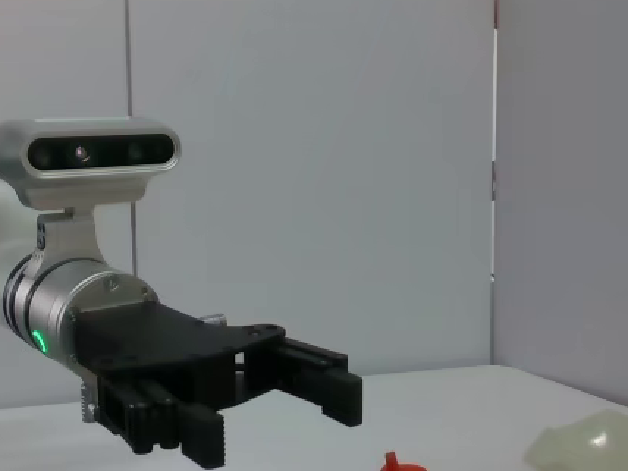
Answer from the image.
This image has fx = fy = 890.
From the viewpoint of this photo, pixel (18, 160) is 15 in away.
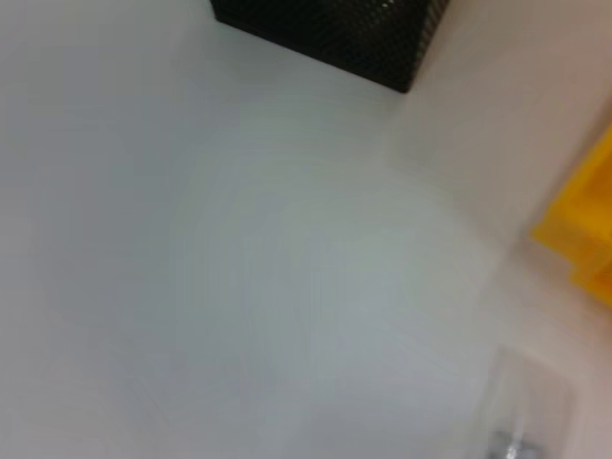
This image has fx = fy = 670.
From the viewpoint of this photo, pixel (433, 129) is 8 in away.
